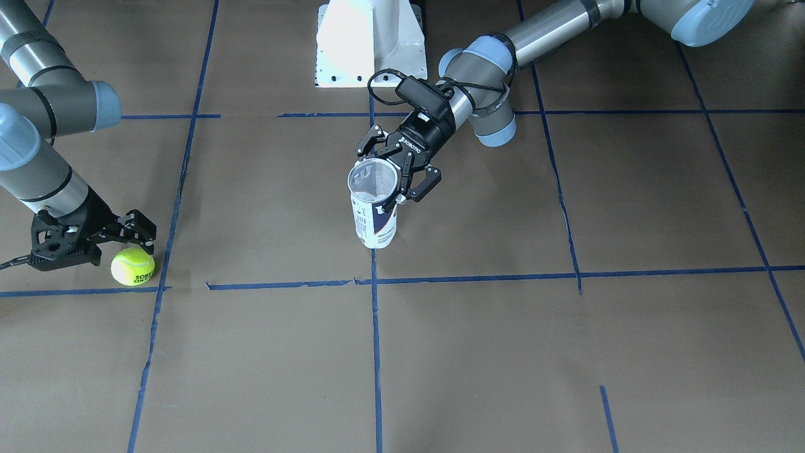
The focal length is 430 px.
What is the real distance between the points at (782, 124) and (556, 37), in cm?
66.0
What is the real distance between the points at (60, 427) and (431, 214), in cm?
73.6
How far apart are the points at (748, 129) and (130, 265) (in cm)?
136.4
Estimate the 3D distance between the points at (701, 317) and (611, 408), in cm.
26.7
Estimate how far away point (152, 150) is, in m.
0.930
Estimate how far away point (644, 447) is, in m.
0.738
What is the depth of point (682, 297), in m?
0.847
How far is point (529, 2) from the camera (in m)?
1.181
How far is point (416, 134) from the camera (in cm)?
67.1
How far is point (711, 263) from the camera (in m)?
0.881
